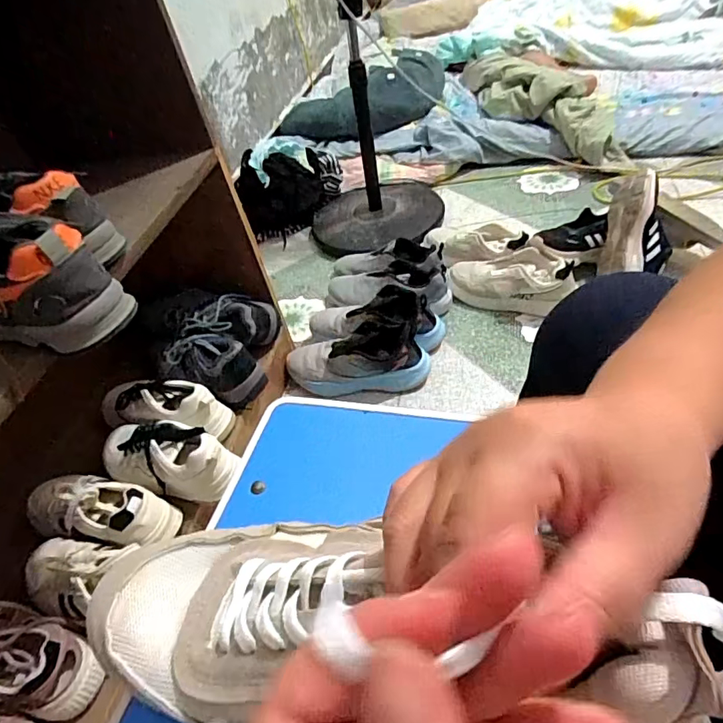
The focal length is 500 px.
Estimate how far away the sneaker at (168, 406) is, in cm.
85.2
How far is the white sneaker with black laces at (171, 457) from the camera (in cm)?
76.3
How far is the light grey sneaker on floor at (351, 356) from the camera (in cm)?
98.4
